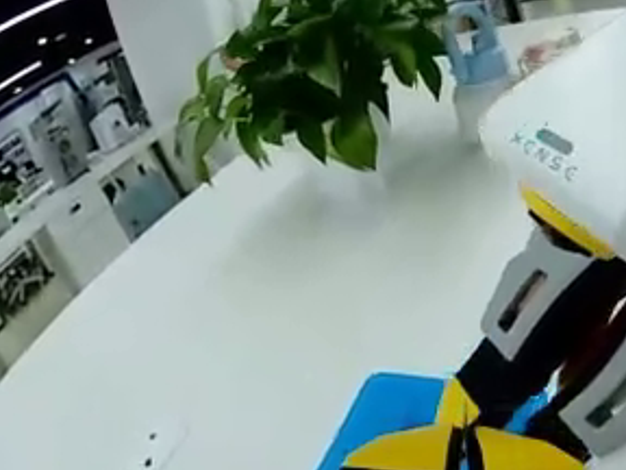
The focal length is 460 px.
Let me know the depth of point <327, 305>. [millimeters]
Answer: about 480 millimeters
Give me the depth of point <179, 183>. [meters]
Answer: about 3.702 meters
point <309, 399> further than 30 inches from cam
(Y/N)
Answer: N
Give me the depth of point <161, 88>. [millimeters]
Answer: about 3006 millimeters
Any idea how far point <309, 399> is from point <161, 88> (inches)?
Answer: about 120.4 inches
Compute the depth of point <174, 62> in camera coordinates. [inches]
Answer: about 112.3 inches
